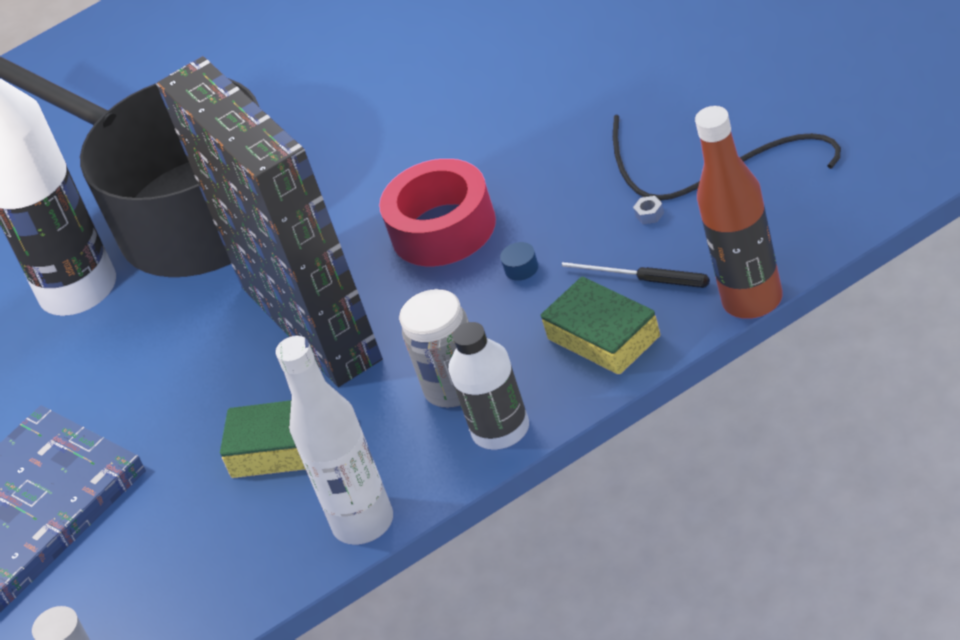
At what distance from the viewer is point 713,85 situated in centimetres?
267.2

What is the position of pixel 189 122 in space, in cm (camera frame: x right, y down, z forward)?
(-27.9, -18.9, 239.6)

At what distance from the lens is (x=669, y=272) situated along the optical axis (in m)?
2.460

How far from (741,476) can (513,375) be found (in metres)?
1.249

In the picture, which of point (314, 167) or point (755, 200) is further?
point (314, 167)

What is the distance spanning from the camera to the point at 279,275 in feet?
7.950

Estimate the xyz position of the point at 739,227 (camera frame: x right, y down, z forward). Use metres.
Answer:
(0.242, -0.086, 2.327)

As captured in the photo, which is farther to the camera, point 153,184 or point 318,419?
point 153,184

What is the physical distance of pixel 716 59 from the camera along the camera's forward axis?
2.702 metres

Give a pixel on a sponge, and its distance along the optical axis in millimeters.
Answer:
(259, 440), 2393 millimeters

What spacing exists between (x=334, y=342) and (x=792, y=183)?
0.495 m

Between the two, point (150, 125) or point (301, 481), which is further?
point (150, 125)

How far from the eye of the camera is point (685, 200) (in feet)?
8.371

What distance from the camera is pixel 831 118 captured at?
8.493 feet

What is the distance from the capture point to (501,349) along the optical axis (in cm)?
231.9

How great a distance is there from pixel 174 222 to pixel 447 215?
0.946 feet

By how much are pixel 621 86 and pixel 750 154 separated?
204 mm

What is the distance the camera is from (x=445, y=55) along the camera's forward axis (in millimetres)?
2822
